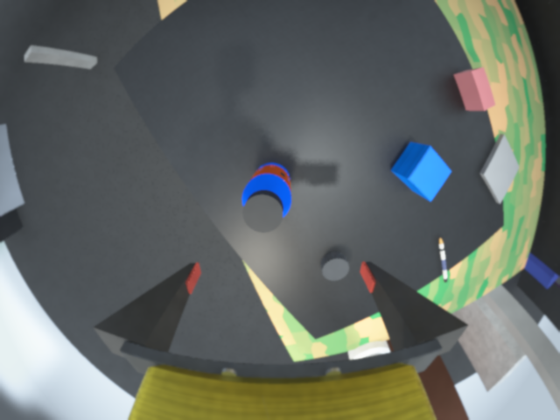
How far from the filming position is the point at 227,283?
1168 millimetres

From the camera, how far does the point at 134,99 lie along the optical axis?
0.22 meters

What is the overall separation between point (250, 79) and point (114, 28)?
1284 millimetres

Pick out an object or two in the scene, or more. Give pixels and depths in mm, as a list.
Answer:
- bottle [265, 199]: 155 mm
- pencil [443, 260]: 286 mm
- block [422, 170]: 198 mm
- cap [334, 266]: 278 mm
- tile [500, 169]: 222 mm

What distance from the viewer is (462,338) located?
1.05 m

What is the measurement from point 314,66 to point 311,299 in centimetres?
32.4

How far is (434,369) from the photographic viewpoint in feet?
2.58

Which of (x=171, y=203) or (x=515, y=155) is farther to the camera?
(x=171, y=203)

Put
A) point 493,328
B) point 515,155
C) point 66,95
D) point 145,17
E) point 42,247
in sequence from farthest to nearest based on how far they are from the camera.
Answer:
point 42,247 → point 66,95 → point 493,328 → point 145,17 → point 515,155

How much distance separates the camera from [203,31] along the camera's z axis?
0.621 feet

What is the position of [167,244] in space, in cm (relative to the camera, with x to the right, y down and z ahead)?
(-62.1, 19.1, 108.9)

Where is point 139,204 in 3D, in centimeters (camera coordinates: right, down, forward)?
(-75.4, -3.1, 100.7)

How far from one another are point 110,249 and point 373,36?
1.63m

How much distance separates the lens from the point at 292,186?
0.26 meters

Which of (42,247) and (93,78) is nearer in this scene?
(93,78)

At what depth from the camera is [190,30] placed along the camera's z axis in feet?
0.61

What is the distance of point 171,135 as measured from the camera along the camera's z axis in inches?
9.35

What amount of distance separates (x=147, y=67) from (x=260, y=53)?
149 mm
